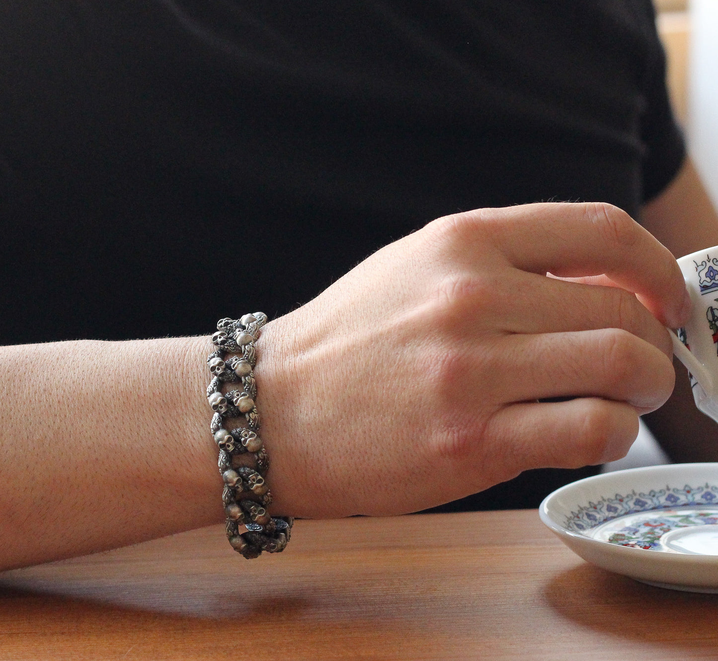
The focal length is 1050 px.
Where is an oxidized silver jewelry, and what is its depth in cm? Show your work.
Location: (243, 441)
Opposite edges: (228, 318), (256, 555)
Span in the image = √((256 - 228)² + (555 - 318)²) = 239 px
Physical span ≈ 7.2 cm
Depth = focal length · physical span / span in the image = 1050 · 7.2 / 239 = 31.6 cm
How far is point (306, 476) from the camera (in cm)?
31.3
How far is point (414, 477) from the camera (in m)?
0.306
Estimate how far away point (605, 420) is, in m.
0.295
